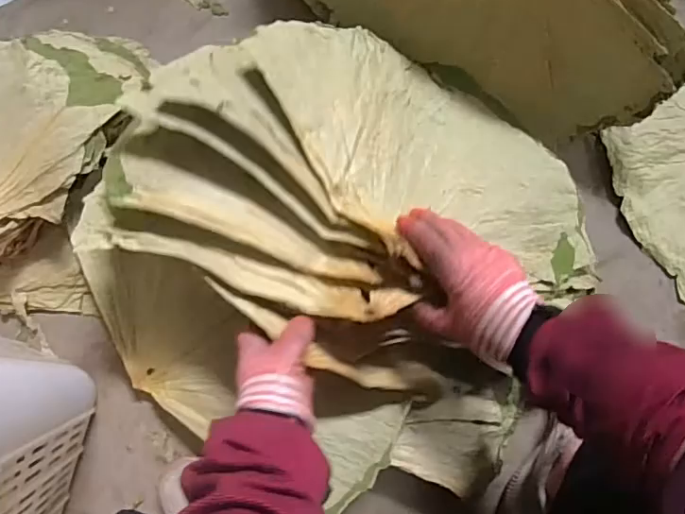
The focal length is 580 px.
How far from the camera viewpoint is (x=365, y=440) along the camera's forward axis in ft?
1.873

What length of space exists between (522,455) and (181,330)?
417 mm

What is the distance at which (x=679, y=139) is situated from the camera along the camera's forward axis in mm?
699

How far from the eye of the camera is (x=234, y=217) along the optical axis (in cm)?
51.0

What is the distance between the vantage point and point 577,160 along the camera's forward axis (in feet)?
2.258

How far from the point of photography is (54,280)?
62.0 centimetres

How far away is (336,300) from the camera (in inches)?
20.10

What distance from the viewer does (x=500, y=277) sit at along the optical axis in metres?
0.489

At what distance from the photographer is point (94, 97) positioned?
58.5 cm

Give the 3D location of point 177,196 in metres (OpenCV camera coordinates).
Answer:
(-0.144, -0.056, 0.503)

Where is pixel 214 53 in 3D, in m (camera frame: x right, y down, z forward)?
(-0.116, -0.201, 0.537)

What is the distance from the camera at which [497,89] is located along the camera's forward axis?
2.171 ft

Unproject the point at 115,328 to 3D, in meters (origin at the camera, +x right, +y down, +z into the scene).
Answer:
(-0.247, 0.076, 0.600)
